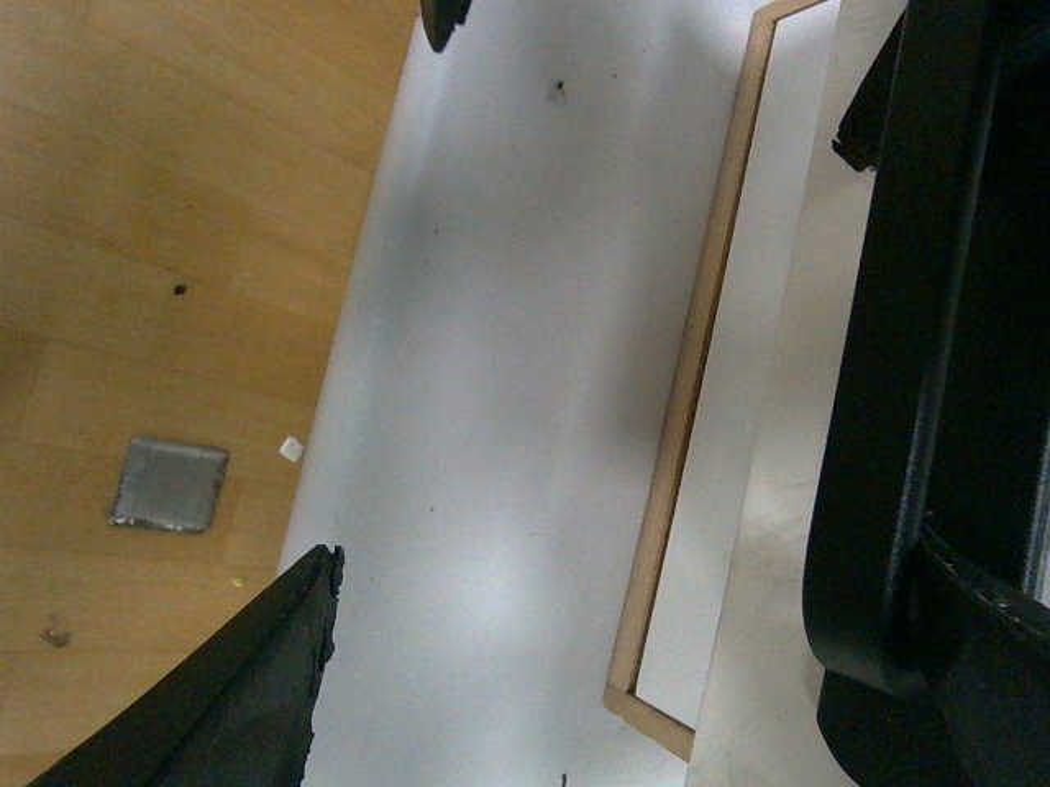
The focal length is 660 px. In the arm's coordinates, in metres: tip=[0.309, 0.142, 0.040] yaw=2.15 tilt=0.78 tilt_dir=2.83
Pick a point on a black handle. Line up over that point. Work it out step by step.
Black handle: at (919, 328)
Going straight down, the gripper lands at: (272, 438)
Gap right in the picture: about 0.032 m
Gap up in the picture: about 0.034 m
Picture right, in the arm's axes = (cos(yaw), sin(yaw)) = (cos(2.15), sin(2.15)) = (-0.547, 0.837)
Picture up, in the arm's axes = (-sin(yaw), cos(yaw)) = (-0.837, -0.547)
Move = gap right * picture right + gap up * picture up = 0.032 * (-0.547, 0.837) + 0.034 * (-0.837, -0.547) = (-0.046, 0.008) m
New position = tip + move = (0.309, 0.142) + (-0.046, 0.008) = (0.263, 0.150) m
Distance to move = sqrt((-0.046)^2 + 0.008^2) = 0.047 m
Lined up to begin with (within 0.02 m)? 0.047 >= 0.02, so no
